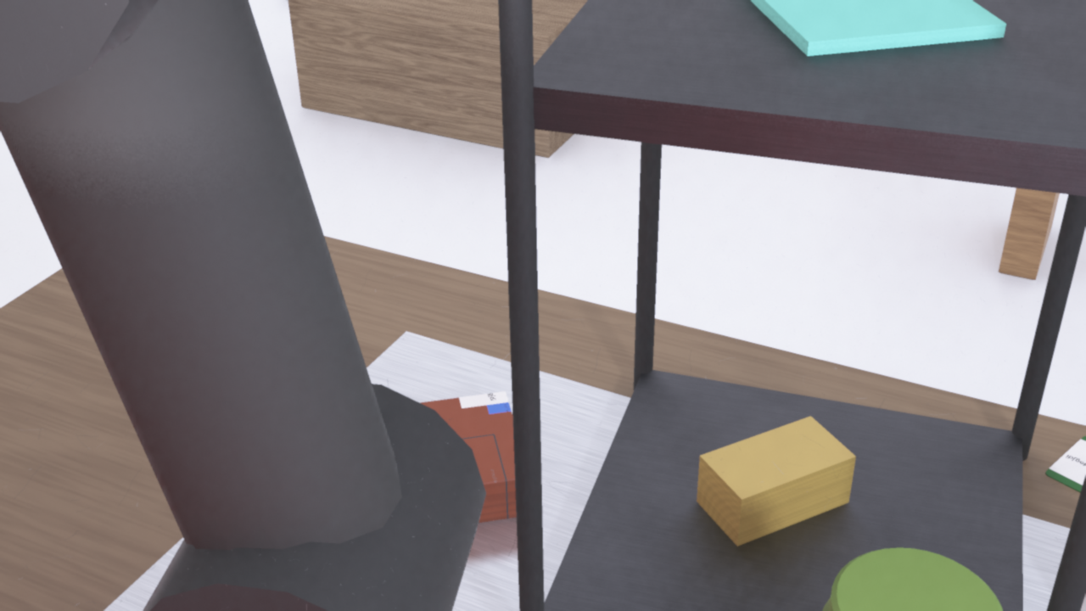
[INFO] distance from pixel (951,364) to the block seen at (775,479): 1389 mm.
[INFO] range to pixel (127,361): 388 mm.
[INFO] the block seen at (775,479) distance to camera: 693 mm.
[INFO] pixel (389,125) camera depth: 2757 mm.
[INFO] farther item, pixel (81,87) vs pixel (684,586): Pixel (684,586).
